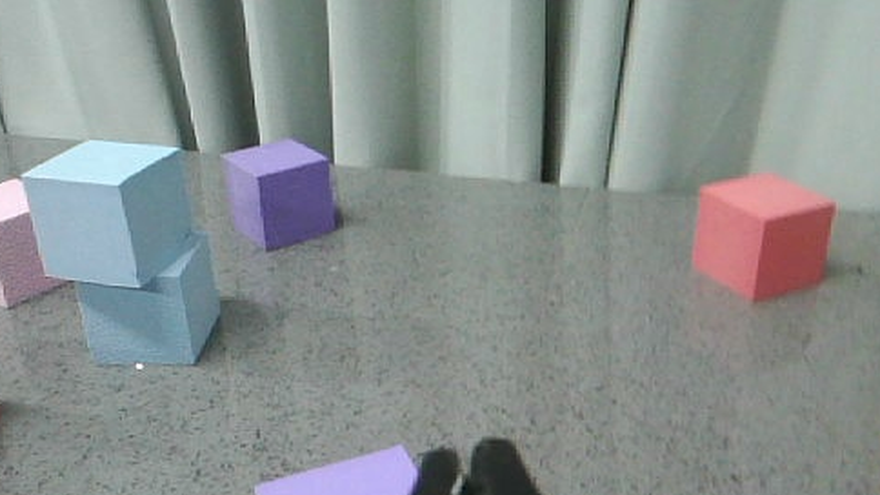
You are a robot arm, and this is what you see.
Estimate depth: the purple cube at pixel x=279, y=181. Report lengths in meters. Approximately 0.652 m.
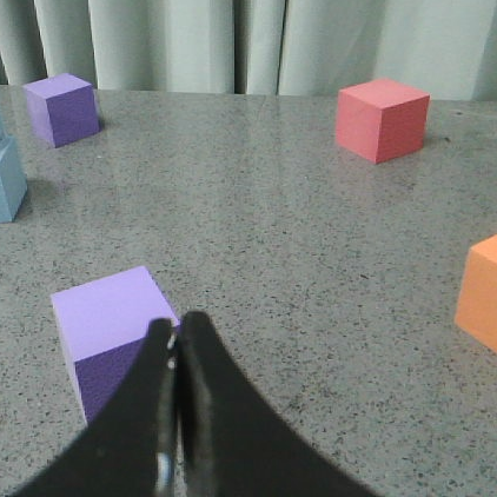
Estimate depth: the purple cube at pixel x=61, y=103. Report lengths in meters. Approximately 0.645 m.
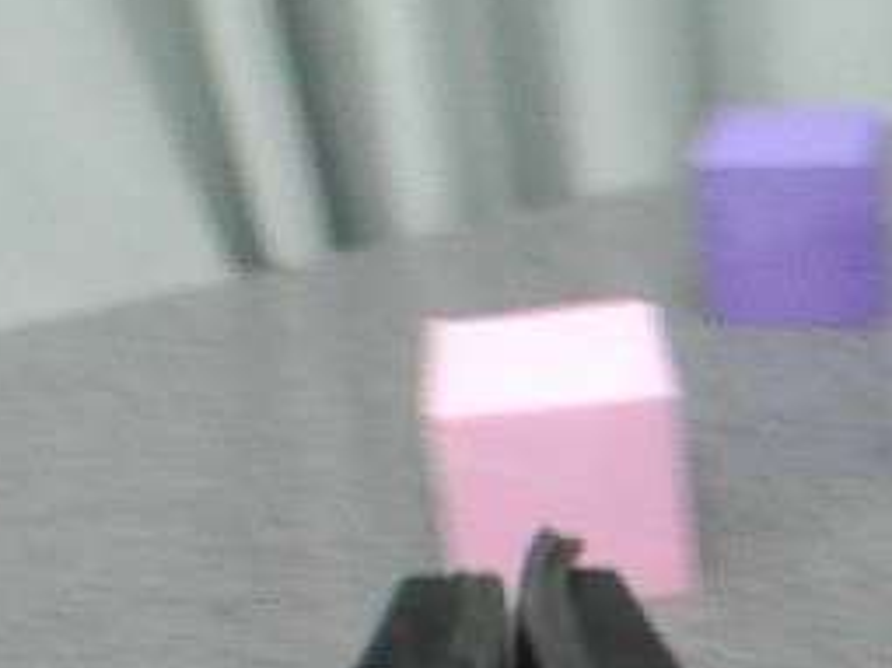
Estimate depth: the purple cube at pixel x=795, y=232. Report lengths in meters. Approximately 0.584 m.
